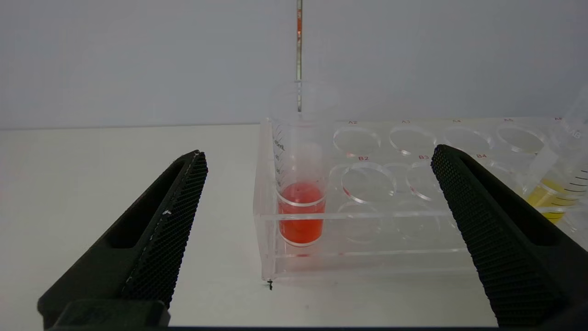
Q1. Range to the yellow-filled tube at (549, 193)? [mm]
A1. 170 millimeters.

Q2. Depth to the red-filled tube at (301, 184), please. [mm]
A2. 169 millimeters.

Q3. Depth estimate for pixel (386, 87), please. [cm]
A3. 30.0 centimeters.

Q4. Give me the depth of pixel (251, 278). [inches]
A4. 7.8 inches.

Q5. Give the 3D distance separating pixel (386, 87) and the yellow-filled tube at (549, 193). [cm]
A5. 17.1 centimeters.

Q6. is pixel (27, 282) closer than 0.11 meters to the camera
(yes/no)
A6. No.

